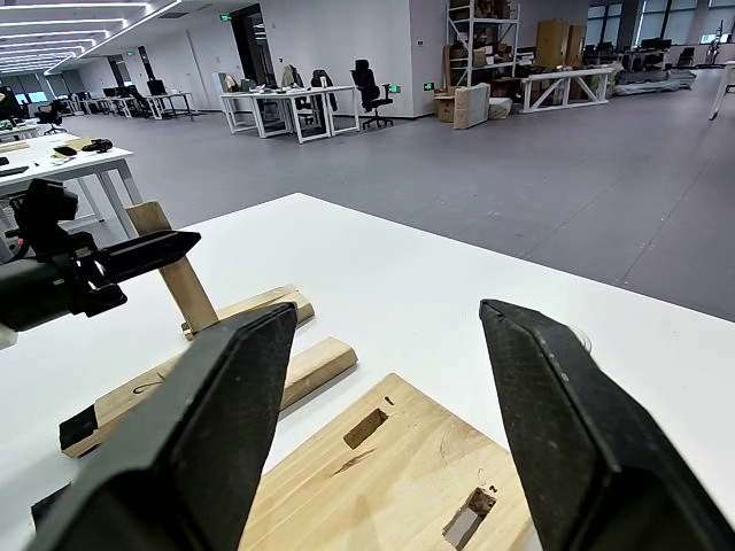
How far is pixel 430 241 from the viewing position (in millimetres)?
561

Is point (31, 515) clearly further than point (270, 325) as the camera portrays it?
Yes

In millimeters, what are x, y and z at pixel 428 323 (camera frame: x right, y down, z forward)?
(54, 34, 386)

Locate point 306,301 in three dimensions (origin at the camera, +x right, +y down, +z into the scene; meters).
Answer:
(-0.089, 0.011, 0.416)

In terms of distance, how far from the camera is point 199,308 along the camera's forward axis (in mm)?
334

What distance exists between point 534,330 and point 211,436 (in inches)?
2.51

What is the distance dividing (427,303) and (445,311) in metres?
0.03

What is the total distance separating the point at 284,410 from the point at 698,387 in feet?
1.12

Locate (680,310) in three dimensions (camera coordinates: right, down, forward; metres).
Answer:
(0.309, 0.019, 0.358)

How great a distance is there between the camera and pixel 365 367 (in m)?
0.34

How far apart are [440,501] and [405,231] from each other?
18.10 inches

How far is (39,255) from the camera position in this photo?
0.25 meters

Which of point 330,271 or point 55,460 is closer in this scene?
point 55,460

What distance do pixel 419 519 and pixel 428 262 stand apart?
1.164ft

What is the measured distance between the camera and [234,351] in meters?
0.07

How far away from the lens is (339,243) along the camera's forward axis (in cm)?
59.2

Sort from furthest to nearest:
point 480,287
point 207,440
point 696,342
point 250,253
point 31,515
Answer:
point 250,253
point 480,287
point 696,342
point 31,515
point 207,440

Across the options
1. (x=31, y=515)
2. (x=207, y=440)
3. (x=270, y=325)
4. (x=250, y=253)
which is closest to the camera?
(x=207, y=440)

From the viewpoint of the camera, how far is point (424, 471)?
21.9cm

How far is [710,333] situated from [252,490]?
421mm

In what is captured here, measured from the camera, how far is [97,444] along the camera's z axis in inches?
11.40

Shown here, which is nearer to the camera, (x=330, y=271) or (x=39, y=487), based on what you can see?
(x=39, y=487)

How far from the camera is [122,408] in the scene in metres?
0.30
